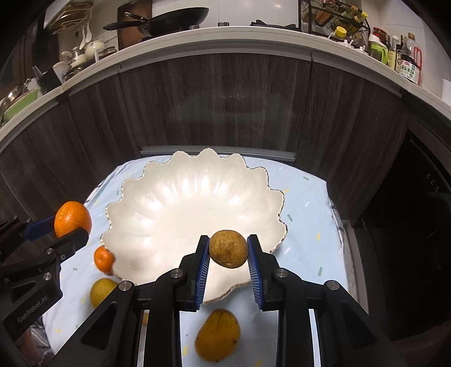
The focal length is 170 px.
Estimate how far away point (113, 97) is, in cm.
45.5
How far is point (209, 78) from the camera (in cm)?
40.9
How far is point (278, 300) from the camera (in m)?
0.06
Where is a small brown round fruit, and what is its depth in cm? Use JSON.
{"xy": [228, 248], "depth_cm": 10.5}
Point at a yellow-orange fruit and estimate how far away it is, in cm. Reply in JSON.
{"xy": [217, 334], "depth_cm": 15.2}
